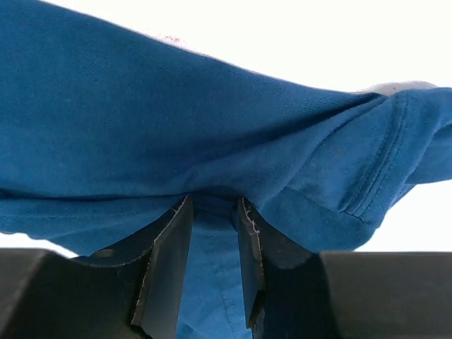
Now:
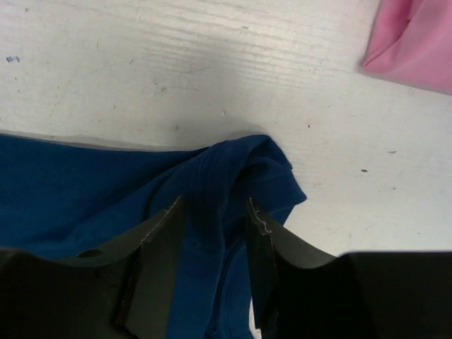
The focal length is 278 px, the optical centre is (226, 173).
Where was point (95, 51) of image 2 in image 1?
out of view
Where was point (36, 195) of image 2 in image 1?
[138, 120]
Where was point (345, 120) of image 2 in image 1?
out of view
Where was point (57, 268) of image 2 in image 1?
on the gripper
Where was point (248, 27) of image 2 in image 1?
out of view
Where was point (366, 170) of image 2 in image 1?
out of view
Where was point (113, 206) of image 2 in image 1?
[251, 151]
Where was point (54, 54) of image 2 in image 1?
out of view
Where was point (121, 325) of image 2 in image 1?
on the gripper
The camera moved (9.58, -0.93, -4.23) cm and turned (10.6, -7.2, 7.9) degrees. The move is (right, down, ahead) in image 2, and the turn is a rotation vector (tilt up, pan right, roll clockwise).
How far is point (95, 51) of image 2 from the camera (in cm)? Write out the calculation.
Match in image 1: out of view, so can't triangulate
Depth ≈ 15.2 cm
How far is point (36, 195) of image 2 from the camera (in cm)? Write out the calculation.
Match in image 1: (138, 120)
Lens distortion: small
Without the rotation = (138, 120) rotated by (-10.6, 7.2, -7.9) degrees = (173, 182)
Shift in x = 173 − 36 = 137 px
Pixels from centre = 173 − 226 = -53 px
Depth = (focal length × move right − pixels from centre × move ahead) / shift = (278 × 9.58 − (-53) × (-4.23)) / 137 = (2663.24 − 224.19) / 137 = 2439.05 / 137 = 17.8 cm
